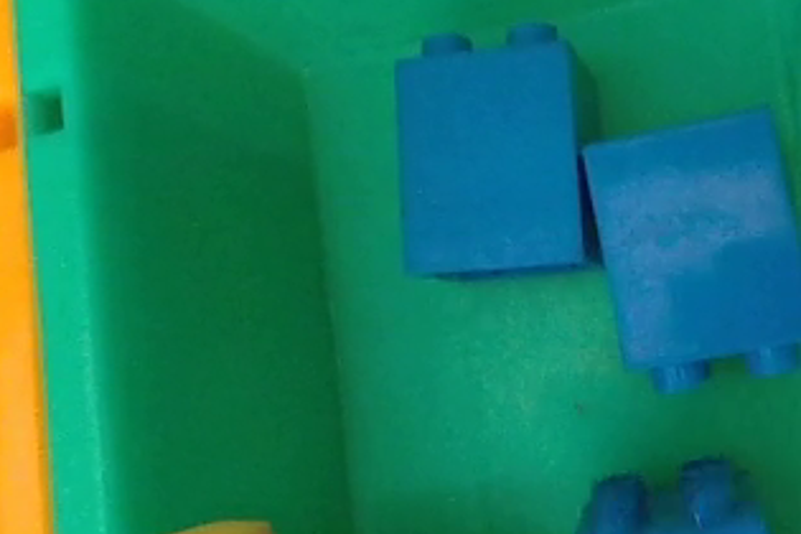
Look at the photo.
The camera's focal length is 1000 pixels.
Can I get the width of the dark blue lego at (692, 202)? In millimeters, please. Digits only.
31
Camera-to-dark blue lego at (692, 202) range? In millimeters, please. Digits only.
163
